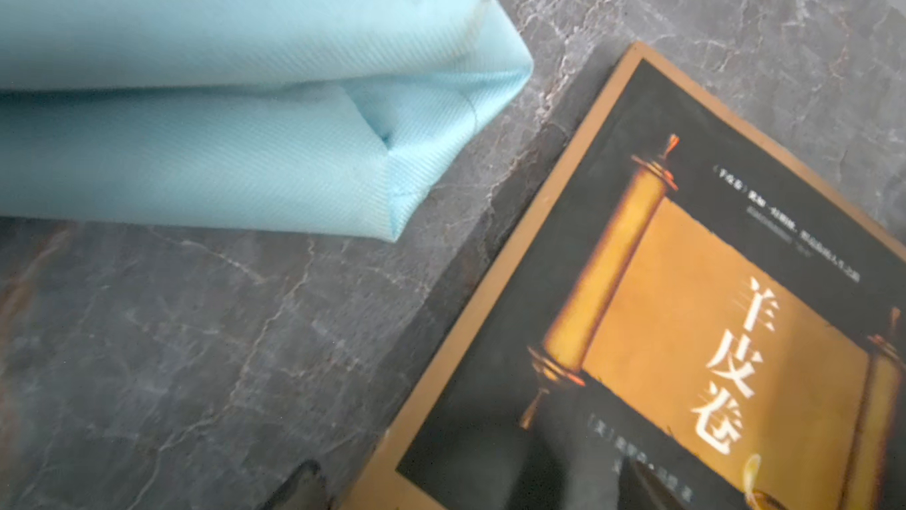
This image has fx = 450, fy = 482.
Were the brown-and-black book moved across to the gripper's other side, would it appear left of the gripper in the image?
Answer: yes
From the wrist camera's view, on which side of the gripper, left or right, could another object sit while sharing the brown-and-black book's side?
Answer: right
